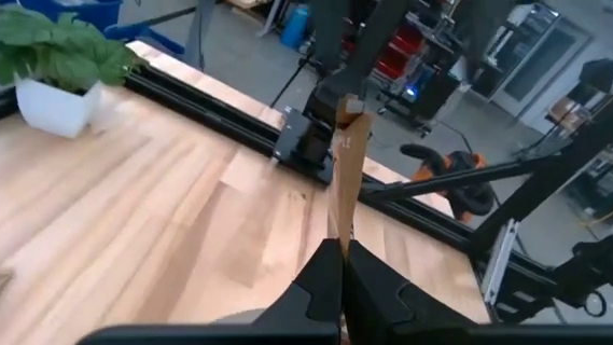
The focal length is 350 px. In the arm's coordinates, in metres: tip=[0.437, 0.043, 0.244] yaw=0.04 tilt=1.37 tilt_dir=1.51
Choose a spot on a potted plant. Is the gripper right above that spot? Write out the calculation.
Potted plant: at (56, 57)
Going straight down, the gripper lands: below the image
Offset right in the image ≈ -0.247 m
Offset up in the image ≈ 0.293 m
Image right, in the arm's axes = (cos(yaw), sin(yaw)) = (cos(0.04), sin(0.04)) = (0.999, 0.040)
Image up, in the arm's axes = (-sin(yaw), cos(yaw)) = (-0.040, 0.999)
Move = offset right · image right + offset up · image up = -0.247 · (0.999, 0.040) + 0.293 · (-0.040, 0.999) = (-0.258, 0.283) m
Target = tip + move = (0.437, 0.043) + (-0.258, 0.283) = (0.179, 0.326) m
Distance to move = √((-0.258)² + 0.283²) = 0.383 m
Lined up (within 0.02 m)? 0.383 ≥ 0.02, so no
